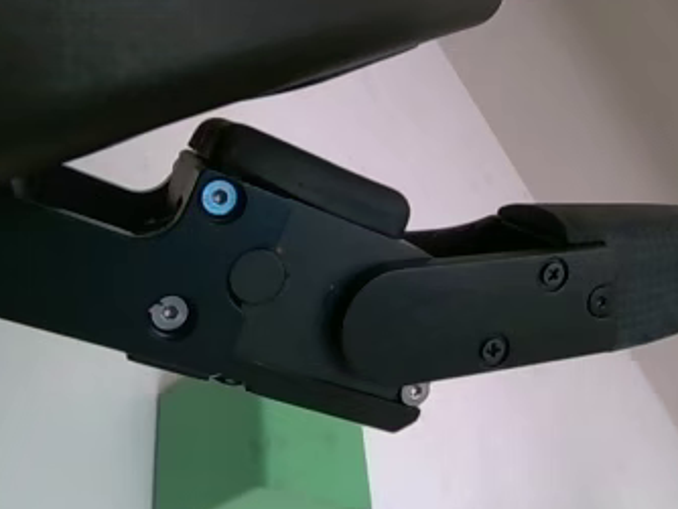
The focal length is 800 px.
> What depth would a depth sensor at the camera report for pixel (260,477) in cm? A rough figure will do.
The depth is 22 centimetres.
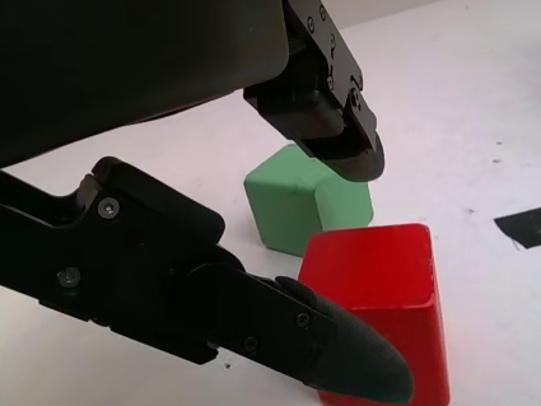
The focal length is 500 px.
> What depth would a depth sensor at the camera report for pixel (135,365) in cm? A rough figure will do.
The depth is 24 centimetres.
